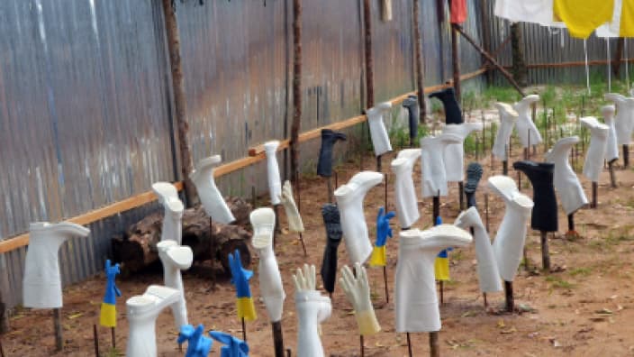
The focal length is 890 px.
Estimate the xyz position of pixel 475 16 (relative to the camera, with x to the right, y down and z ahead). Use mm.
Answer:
(3104, -3175, 17562)

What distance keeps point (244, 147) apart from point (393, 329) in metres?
4.00

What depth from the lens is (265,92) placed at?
946cm

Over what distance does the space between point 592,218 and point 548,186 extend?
6.44 ft

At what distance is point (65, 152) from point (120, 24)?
124cm

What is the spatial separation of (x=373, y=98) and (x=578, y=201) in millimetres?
4814

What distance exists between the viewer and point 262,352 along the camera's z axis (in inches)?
207

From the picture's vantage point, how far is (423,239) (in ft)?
14.6

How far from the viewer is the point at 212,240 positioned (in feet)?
21.9

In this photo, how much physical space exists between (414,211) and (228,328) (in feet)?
5.54

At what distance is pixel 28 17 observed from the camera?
6.38 meters

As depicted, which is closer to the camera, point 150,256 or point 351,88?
point 150,256

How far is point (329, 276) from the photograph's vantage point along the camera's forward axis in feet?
17.8

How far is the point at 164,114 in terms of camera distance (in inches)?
308

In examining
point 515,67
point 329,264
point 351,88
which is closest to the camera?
point 329,264

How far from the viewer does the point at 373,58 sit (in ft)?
40.7

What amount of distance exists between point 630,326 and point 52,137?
420 centimetres

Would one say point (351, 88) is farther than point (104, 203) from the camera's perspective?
Yes

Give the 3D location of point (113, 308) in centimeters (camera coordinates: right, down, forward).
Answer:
(-115, 73, 502)

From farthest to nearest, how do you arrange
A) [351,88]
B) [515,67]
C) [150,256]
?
[515,67] > [351,88] > [150,256]

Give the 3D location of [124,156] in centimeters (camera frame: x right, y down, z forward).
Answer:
(-158, -18, 733)

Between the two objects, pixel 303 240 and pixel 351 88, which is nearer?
pixel 303 240

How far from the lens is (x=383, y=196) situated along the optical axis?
9.38 metres
